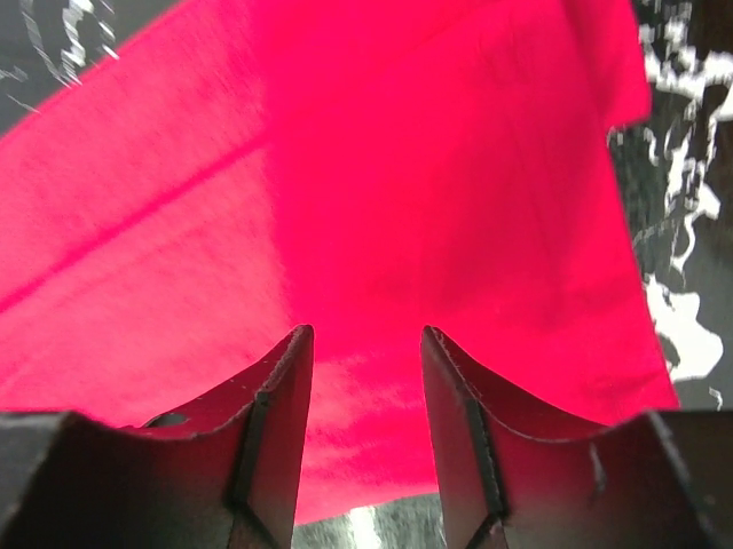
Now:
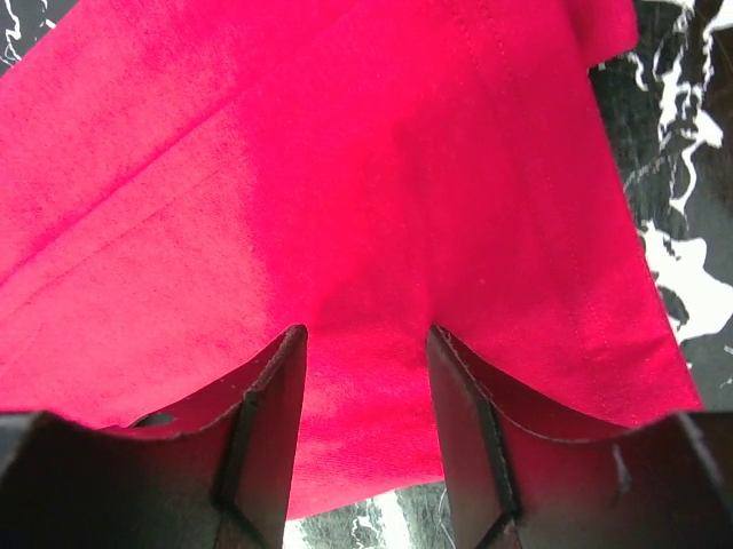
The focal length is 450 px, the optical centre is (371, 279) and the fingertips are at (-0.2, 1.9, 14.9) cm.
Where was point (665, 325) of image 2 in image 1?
[660, 362]
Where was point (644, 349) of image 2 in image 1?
[640, 381]
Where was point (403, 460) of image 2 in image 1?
[414, 470]
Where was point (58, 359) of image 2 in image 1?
[83, 361]
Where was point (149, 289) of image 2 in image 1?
[181, 300]
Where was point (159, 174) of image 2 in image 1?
[202, 193]
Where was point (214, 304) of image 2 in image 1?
[243, 317]
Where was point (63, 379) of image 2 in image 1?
[86, 381]
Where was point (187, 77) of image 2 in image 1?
[236, 107]
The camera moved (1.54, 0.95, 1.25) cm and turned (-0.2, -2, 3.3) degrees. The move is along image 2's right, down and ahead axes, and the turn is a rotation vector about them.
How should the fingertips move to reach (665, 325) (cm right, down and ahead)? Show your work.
Same point in image 1: (660, 362)
Lens distortion: small
With the camera's turn undone = (660, 362) rotated by (0.2, 2, -3.3) degrees = (687, 345)
Parallax in x = 687 − 665 = 22 px
Pixels from centre = 687 − 371 = 316 px
Depth = (focal length × move right − pixels from centre × move ahead) / parallax = (450 × 1.54 − 316 × 1.25) / 22 = (693 − 395) / 22 = 298 / 22 = 13.5 cm
Right of the camera ≈ 9.0 cm
Down from the camera ≈ 1.4 cm
Offset = (right, down, depth) − fingertips = (9.0, 1.4, 13.5) − (-0.2, 1.9, 14.9) = (9.2, -0.5, -1.4) cm
Is that point where the fingertips would close? no
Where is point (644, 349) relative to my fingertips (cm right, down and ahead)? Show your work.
Same point in image 1: (640, 381)
Lens distortion: too large to triangulate
Depth by eye ≈ 13.6 cm
Right of the camera ≈ 8.4 cm
Down from the camera ≈ 2.1 cm
Offset = (right, down, depth) − fingertips = (8.4, 2.1, 13.6) − (-0.2, 1.9, 14.9) = (8.6, 0.2, -1.3) cm
Is that point where the fingertips would close? no
